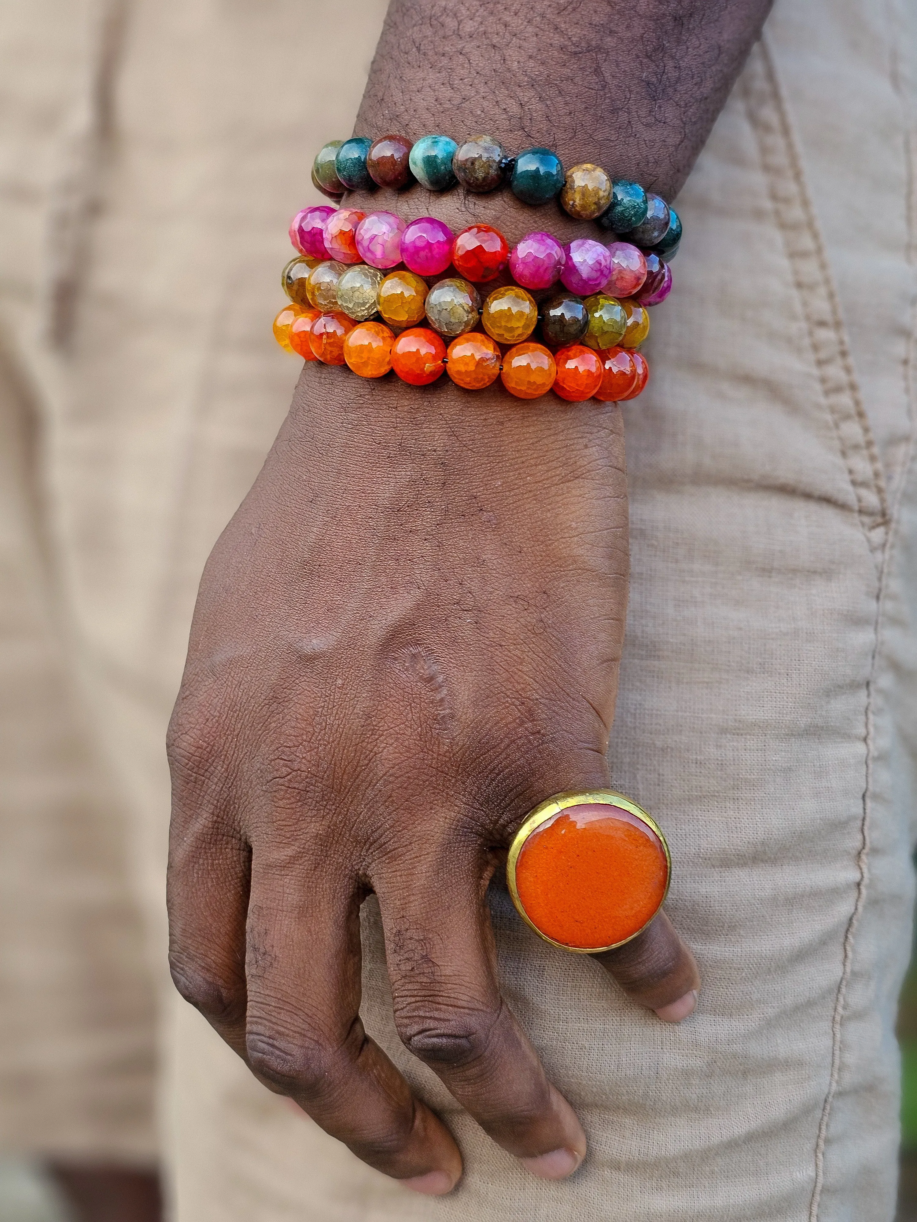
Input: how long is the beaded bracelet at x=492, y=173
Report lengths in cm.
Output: Approximately 6.9 centimetres.
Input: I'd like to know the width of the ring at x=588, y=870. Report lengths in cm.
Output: Approximately 3.0 centimetres.
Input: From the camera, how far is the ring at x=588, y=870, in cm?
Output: Approximately 27.6 centimetres.
